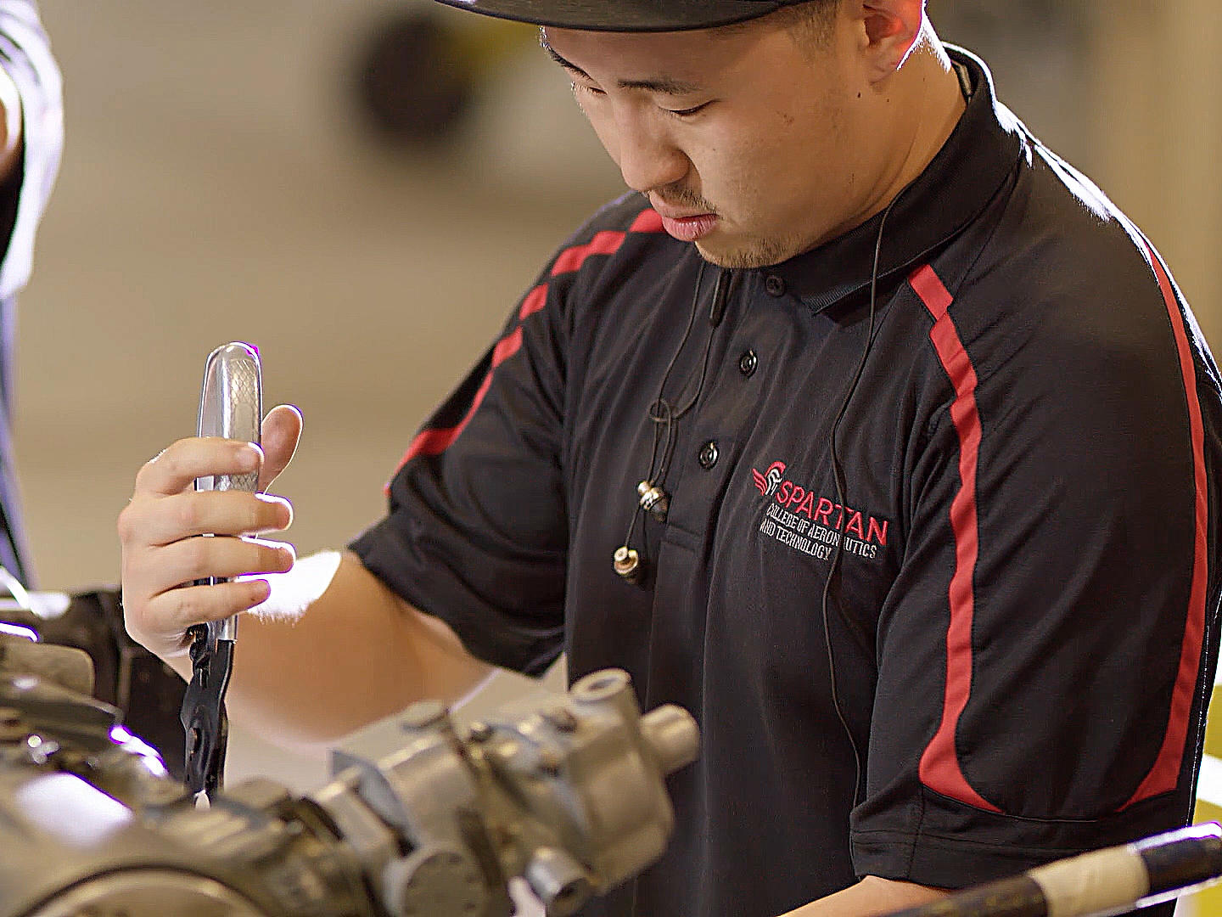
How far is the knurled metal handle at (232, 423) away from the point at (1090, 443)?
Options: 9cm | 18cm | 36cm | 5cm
36cm

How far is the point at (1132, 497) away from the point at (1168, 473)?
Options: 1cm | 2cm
2cm

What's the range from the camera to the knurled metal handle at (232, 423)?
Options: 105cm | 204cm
105cm

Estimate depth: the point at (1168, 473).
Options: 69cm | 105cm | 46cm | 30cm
105cm

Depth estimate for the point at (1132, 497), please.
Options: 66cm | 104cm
104cm

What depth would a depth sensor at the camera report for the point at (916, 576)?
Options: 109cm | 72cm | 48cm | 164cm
109cm

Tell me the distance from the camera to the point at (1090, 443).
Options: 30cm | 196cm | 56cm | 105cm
105cm

